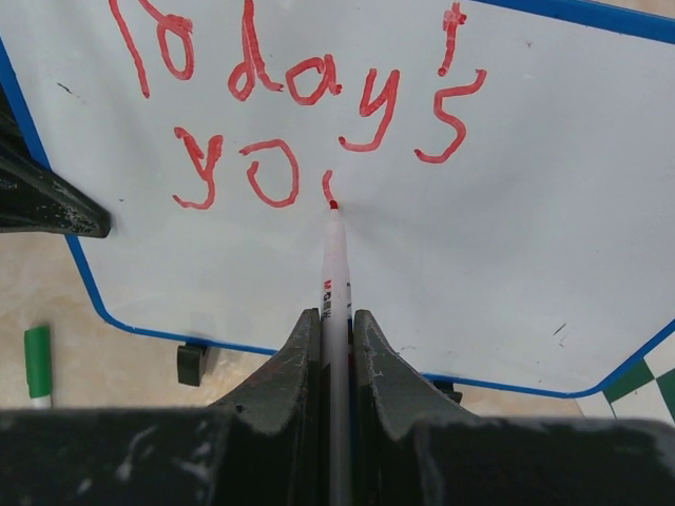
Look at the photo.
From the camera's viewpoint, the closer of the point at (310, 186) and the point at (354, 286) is the point at (310, 186).
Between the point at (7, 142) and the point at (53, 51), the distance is forty-nine millimetres.
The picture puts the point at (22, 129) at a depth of one hundred seventy-four millimetres.
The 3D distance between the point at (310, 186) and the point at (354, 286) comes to sixty-two millimetres.
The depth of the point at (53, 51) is one hundred fifty-two millimetres.
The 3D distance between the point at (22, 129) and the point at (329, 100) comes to one hundred eighteen millimetres.
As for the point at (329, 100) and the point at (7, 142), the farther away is the point at (7, 142).
